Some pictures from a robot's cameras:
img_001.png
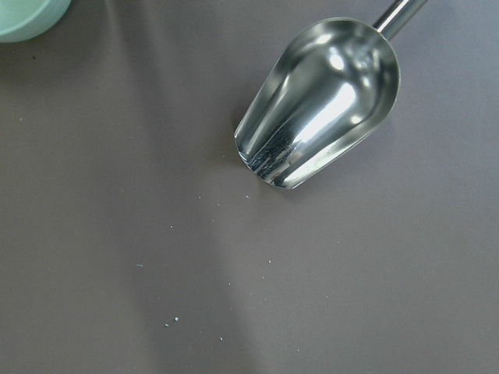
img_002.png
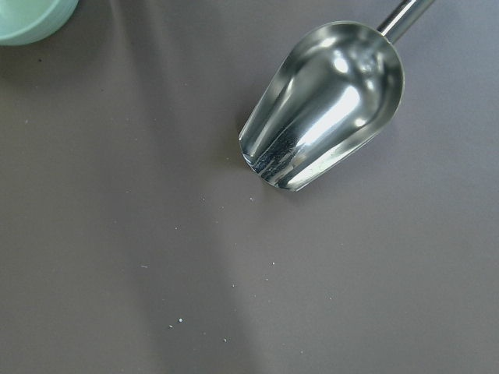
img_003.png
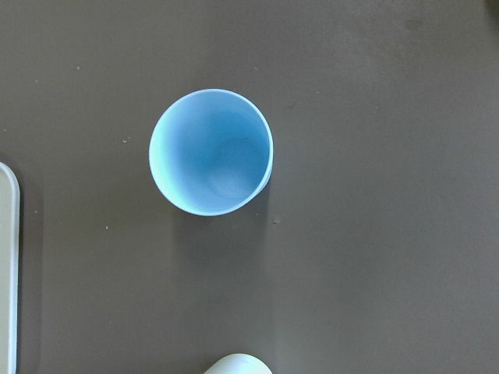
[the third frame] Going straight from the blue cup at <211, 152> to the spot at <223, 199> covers four centimetres.
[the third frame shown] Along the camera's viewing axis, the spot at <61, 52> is thirty-three centimetres out.
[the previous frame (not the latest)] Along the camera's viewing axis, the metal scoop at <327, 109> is twenty-nine centimetres out.
